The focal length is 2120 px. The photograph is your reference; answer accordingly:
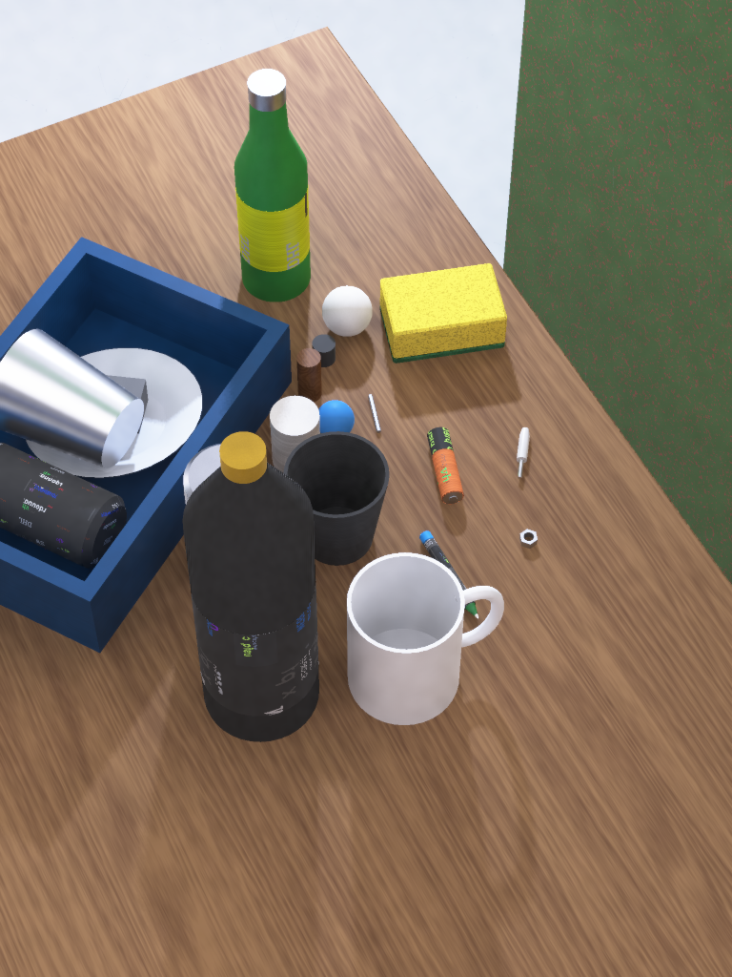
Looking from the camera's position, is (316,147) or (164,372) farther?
(316,147)

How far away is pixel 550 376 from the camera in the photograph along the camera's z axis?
179.0cm

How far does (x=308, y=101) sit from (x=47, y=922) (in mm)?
832

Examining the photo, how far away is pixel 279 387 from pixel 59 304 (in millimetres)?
195

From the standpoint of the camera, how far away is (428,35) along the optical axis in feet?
10.761

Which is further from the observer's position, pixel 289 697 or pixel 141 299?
pixel 141 299

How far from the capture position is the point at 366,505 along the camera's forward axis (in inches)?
66.50

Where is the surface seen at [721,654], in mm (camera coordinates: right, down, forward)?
(273, 127, 1635)

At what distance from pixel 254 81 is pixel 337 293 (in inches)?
8.18

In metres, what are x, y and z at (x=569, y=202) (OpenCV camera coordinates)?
(0.216, -0.302, 2.250)

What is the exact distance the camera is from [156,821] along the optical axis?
5.097 ft

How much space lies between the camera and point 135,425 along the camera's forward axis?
66.52 inches

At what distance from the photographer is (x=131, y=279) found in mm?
1765

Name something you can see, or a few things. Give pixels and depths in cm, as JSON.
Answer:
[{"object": "cylinder", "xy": [309, 374], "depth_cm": 174.2}]

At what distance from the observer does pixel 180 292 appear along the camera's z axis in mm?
1744

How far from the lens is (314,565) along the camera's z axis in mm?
1460

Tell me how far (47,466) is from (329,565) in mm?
235

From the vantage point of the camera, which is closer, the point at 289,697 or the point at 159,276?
the point at 289,697
